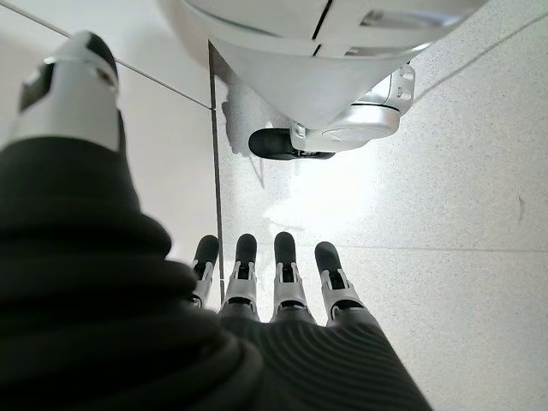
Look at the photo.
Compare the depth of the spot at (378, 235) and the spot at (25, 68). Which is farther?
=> the spot at (378, 235)
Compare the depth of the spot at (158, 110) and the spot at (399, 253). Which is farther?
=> the spot at (399, 253)
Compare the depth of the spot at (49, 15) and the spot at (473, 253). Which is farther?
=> the spot at (473, 253)
